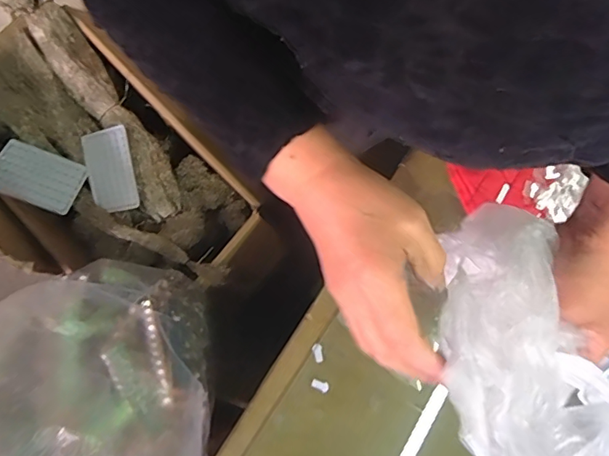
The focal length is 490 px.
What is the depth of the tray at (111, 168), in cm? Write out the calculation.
Edge pixels: (102, 129), (119, 212)
True size ≈ 13.5 cm
Apparent size = √((119 - 102)² + (212 - 129)²) = 85 px
Distance from the camera = focal length × true size / apparent size = 490 × 13.5 / 85 = 77.8 cm
